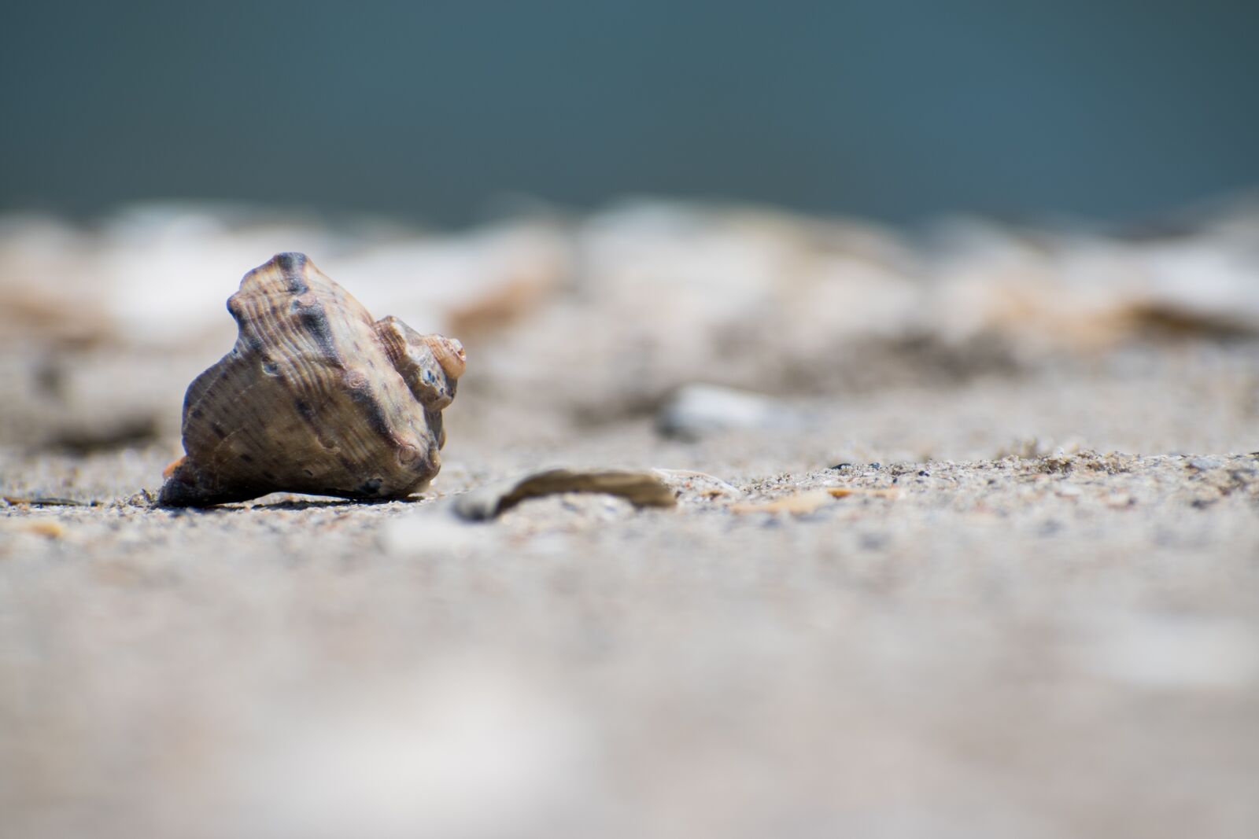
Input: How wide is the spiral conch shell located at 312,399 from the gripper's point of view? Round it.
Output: 5 cm
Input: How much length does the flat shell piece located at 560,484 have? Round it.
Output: 4 cm
